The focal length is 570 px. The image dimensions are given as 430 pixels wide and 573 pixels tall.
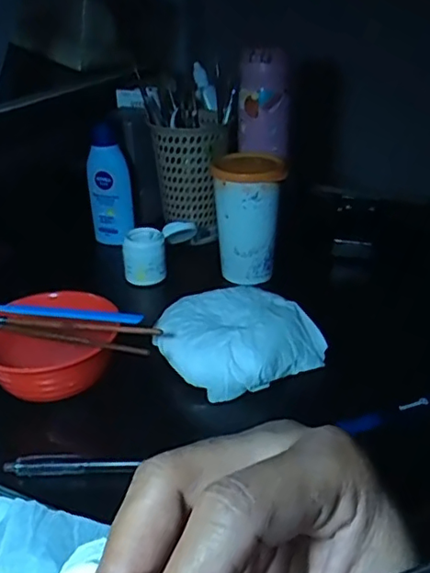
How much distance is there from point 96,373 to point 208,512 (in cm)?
29.3

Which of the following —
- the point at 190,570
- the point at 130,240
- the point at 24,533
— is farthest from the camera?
the point at 130,240

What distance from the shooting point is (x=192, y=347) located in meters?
0.46

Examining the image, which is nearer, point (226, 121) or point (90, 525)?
point (90, 525)

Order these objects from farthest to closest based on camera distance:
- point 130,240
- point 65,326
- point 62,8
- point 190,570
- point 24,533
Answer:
1. point 62,8
2. point 130,240
3. point 65,326
4. point 24,533
5. point 190,570

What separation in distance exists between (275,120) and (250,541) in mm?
568

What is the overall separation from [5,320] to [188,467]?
12.71 inches

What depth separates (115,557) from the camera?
6.38 inches

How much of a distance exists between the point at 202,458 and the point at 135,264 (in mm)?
434

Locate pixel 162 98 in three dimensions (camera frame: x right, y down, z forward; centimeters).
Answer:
(-6.3, -22.6, 69.1)

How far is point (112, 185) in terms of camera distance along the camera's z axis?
2.187 ft

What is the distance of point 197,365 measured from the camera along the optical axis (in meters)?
0.45

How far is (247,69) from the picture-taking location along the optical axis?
0.64m

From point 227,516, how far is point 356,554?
0.05 meters

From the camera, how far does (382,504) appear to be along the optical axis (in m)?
0.17

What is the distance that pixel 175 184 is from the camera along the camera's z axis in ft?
2.18

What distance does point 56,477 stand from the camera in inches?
15.25

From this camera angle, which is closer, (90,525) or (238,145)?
(90,525)

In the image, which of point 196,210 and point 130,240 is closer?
point 130,240

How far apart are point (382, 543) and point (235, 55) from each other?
580 millimetres

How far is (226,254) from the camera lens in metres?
0.60

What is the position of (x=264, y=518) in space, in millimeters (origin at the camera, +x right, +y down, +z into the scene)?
(13, 61, 152)

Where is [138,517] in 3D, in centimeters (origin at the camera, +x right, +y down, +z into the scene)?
(-2.2, 6.7, 16.8)
